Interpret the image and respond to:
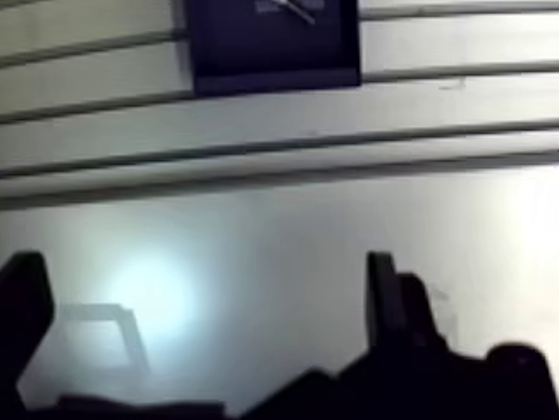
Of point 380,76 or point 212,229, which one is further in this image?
point 212,229

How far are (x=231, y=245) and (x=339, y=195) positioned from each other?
0.336 feet

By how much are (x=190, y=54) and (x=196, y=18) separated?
3.3 cm

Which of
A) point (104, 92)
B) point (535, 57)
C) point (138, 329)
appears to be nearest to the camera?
point (535, 57)

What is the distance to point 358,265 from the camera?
0.564 meters

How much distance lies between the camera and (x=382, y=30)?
1.586 ft

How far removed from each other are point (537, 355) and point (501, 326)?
50.7 cm

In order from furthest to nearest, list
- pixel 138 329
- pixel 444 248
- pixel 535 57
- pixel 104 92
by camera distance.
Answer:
pixel 138 329 > pixel 444 248 > pixel 104 92 > pixel 535 57

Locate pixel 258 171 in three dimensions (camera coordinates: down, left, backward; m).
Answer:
(-0.032, 0.017, -0.543)

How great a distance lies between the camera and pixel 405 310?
0.139 m

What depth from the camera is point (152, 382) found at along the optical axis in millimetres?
636

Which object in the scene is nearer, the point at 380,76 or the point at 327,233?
the point at 380,76

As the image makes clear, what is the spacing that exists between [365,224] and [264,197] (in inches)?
3.42

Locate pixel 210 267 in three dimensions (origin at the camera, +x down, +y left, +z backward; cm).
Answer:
(5.0, 6.0, -57.3)

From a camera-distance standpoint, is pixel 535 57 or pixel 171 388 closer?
pixel 535 57

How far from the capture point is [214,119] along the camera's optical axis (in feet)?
1.723

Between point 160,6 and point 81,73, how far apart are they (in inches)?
3.45

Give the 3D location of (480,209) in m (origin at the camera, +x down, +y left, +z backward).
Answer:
(0.000, -0.168, -0.536)

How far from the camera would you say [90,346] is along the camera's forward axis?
621mm

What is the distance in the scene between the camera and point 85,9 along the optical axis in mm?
489

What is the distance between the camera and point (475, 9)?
18.72 inches

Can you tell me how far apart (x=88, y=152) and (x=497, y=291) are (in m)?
0.380

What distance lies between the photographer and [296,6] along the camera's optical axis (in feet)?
1.532
